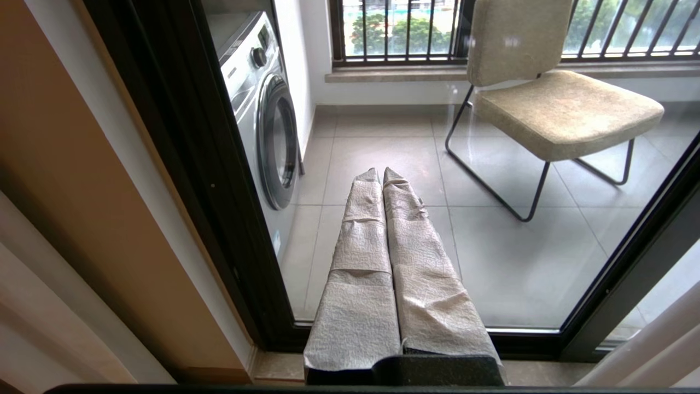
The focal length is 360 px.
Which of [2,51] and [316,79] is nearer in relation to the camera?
[2,51]

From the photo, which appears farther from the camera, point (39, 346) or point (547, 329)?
point (547, 329)

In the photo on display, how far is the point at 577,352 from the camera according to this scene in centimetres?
107.1

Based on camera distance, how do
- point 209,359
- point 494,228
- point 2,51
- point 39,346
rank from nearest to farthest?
point 2,51 < point 39,346 < point 209,359 < point 494,228

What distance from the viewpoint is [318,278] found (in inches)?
55.15

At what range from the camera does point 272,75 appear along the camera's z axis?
1164 mm

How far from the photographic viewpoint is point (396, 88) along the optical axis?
6.832 ft

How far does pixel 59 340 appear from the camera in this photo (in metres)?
0.67

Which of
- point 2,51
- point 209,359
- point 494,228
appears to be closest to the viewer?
point 2,51

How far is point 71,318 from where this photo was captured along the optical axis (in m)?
0.66

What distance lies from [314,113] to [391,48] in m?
0.58

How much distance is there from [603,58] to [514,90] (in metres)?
0.81

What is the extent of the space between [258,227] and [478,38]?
50.09 inches

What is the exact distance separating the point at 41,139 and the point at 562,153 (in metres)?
1.48

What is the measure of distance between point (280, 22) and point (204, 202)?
0.96m

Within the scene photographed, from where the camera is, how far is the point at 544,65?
5.612 feet

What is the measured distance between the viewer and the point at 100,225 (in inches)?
25.51

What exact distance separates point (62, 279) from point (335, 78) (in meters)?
1.72

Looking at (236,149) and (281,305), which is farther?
(281,305)

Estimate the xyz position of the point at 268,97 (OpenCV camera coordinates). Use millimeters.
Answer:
(-269, -353, 1121)

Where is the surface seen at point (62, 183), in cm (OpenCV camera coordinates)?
(-48.3, -4.3, 58.5)

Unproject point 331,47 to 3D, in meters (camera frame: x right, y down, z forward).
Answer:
(-0.128, -0.918, 2.022)

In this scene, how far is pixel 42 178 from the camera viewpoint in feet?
1.90
